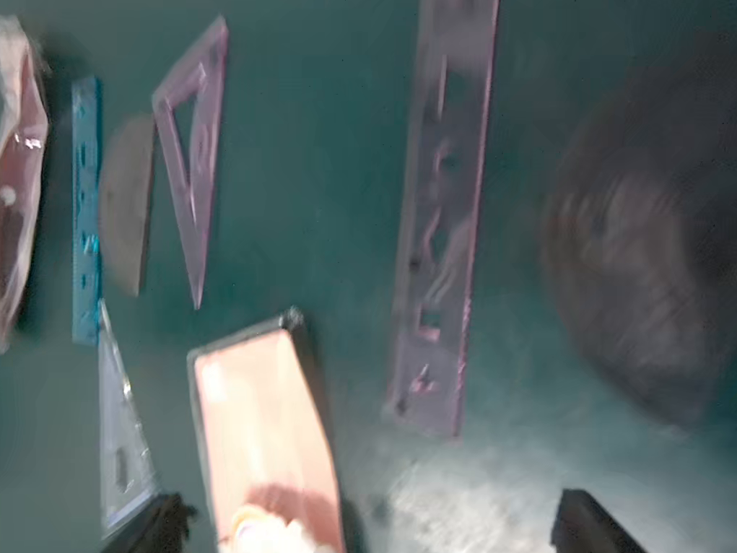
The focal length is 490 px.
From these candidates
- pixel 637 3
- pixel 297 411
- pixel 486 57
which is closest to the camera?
pixel 637 3

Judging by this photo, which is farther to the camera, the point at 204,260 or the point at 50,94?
the point at 50,94

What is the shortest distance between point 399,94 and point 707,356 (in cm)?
12.5

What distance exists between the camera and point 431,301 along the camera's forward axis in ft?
0.577

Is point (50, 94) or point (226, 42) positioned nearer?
point (226, 42)

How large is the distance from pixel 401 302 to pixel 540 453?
6.5cm

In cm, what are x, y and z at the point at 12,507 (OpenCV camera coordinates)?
(-29.5, 17.7, 40.4)

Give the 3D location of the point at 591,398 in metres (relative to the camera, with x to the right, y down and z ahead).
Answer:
(0.066, 0.033, 0.148)

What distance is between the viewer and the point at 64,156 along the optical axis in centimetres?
33.6

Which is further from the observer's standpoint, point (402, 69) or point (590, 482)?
point (402, 69)

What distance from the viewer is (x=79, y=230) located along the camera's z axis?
1.064 ft

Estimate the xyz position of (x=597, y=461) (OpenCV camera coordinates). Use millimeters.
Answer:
(67, 50, 148)

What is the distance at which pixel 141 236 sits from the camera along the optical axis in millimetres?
282

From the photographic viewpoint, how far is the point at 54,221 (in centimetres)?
34.7

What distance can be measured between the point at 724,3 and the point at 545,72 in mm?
46

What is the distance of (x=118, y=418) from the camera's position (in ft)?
0.988

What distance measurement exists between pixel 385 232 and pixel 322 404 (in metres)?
0.074

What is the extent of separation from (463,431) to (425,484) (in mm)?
25

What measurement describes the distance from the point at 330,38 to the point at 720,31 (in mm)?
134

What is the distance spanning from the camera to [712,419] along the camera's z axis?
13.1 cm

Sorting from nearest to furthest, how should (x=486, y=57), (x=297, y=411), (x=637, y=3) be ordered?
(x=637, y=3), (x=486, y=57), (x=297, y=411)

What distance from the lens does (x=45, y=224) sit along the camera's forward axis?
357 millimetres

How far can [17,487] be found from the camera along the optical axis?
396 mm
